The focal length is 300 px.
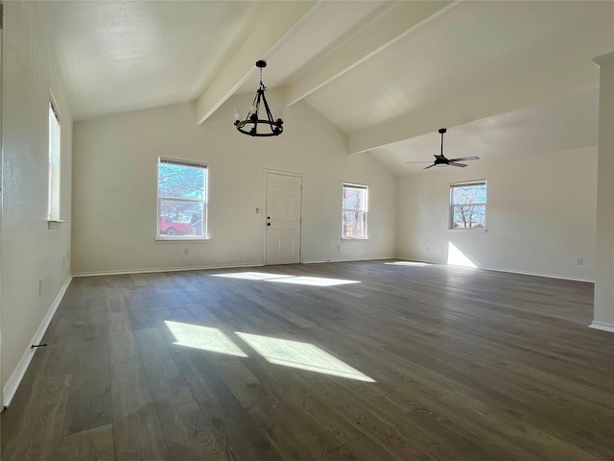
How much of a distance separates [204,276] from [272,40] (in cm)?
366

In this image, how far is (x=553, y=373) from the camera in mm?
1927

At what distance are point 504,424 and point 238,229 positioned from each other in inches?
221

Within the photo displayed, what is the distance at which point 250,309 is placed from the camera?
3225 millimetres

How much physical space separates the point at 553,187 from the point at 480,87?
2.67m

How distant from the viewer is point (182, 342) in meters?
2.30

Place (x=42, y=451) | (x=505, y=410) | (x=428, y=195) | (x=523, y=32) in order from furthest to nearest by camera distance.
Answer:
(x=428, y=195)
(x=523, y=32)
(x=505, y=410)
(x=42, y=451)

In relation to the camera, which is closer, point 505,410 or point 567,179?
point 505,410

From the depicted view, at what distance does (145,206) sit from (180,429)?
4894 millimetres

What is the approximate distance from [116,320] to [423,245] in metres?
7.57

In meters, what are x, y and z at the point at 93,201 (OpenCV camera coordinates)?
(-3.51, -0.48, 5.01)

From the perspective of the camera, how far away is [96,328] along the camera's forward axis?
256 centimetres

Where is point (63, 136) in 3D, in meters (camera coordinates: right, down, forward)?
(-3.01, -1.16, 3.77)

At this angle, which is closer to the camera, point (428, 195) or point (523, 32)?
point (523, 32)

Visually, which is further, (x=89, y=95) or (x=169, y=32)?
(x=89, y=95)

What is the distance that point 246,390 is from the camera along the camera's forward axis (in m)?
1.66

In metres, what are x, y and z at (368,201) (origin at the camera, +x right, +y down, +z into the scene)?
(1.74, -0.82, 8.56)

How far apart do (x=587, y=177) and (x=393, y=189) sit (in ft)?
14.3

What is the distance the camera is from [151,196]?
5473mm

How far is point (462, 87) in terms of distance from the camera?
523 centimetres

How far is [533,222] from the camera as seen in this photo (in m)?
6.29

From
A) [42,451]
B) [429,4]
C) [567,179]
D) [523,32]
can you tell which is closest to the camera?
[42,451]

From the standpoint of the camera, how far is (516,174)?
258 inches
